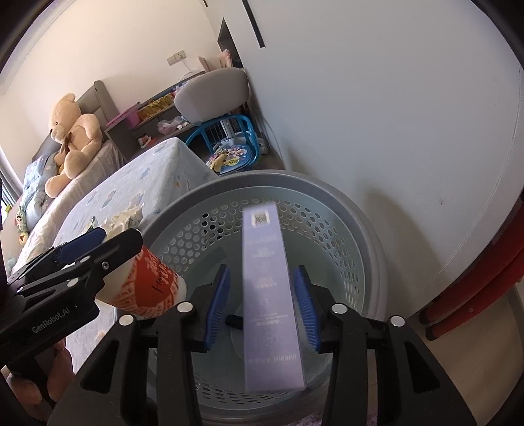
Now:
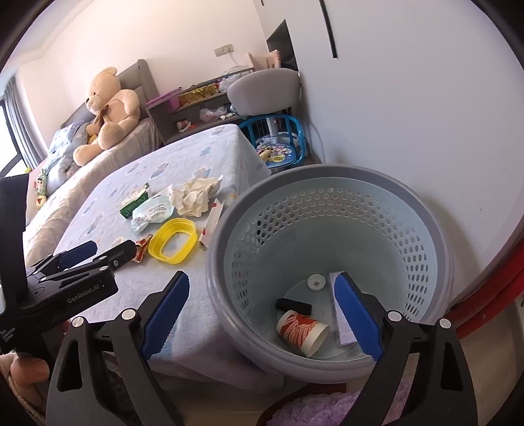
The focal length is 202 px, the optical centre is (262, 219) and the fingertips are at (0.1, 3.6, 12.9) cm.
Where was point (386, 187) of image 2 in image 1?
[304, 191]
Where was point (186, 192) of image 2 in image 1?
[114, 226]
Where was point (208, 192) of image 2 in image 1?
[128, 224]
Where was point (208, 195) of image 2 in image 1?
[129, 226]
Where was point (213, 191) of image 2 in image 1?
[135, 221]
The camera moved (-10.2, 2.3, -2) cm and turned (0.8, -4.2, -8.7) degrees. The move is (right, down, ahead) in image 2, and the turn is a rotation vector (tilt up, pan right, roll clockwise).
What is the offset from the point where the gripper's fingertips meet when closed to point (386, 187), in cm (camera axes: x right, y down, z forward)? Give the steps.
Match in image 1: (304, 191)
Lens distortion: too large to triangulate
Depth by eye: about 23.1 cm
Right of the camera: about 16.6 cm
Down from the camera: about -4.3 cm
Offset = (right, down, depth) - fingertips = (16.6, -4.3, 23.1) - (0.1, 3.6, 12.9) = (16.5, -7.9, 10.2) cm
Is that point where the fingertips would close? no
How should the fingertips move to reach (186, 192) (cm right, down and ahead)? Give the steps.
Match in image 1: (114, 226)
Lens distortion: too large to triangulate
Depth by eye: about 29.8 cm
Right of the camera: about -11.9 cm
Down from the camera: about -4.3 cm
Offset = (right, down, depth) - fingertips = (-11.9, -4.3, 29.8) - (0.1, 3.6, 12.9) = (-12.0, -7.9, 16.9) cm
Is that point where the fingertips would close? no
